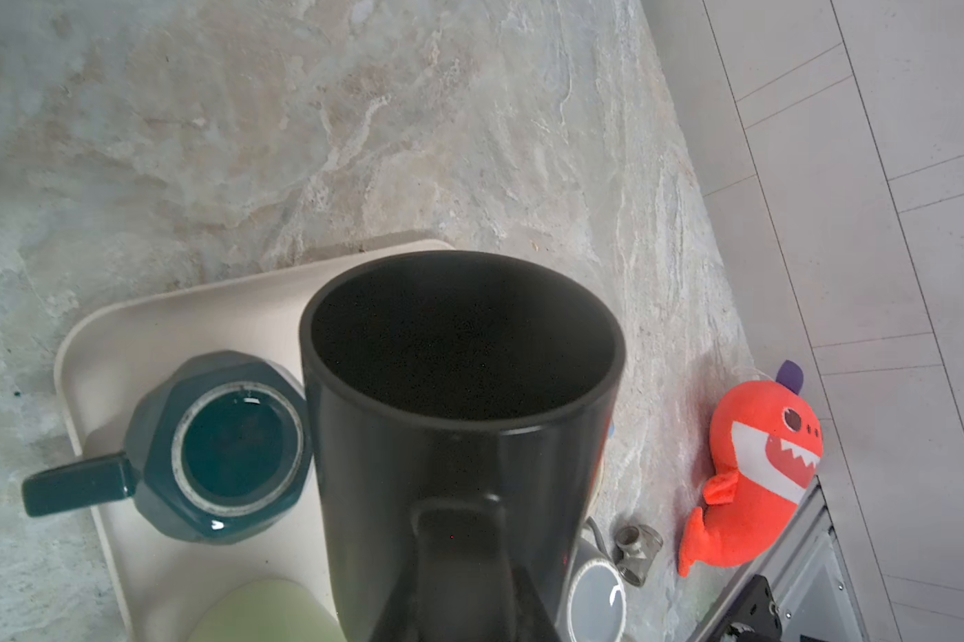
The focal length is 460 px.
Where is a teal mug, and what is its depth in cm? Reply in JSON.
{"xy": [210, 466], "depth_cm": 17.4}
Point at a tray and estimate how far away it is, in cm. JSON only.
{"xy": [131, 343], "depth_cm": 25.8}
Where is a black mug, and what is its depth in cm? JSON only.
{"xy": [508, 423], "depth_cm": 8.6}
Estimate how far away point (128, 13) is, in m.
0.288
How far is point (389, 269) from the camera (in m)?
0.137
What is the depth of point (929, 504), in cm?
58.4
